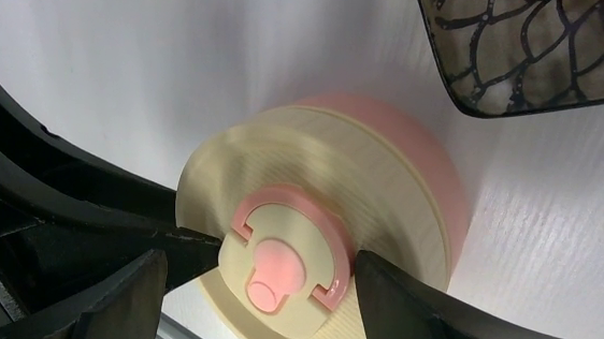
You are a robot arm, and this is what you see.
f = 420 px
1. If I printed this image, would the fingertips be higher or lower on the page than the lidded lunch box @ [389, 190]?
lower
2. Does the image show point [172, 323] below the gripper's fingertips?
yes
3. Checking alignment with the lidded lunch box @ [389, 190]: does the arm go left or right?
right
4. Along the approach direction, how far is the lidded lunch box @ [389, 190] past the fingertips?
about 0.009 m
